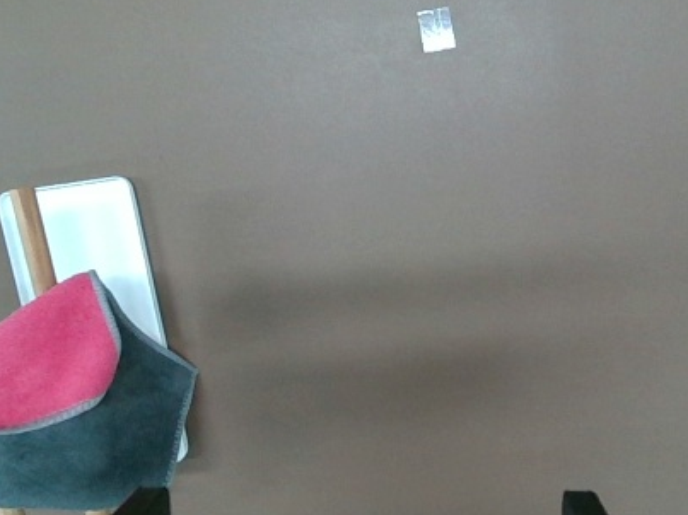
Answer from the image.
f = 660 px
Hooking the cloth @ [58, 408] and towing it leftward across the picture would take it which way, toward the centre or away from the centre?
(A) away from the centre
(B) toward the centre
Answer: A
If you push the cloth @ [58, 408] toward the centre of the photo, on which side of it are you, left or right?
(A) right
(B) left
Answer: B
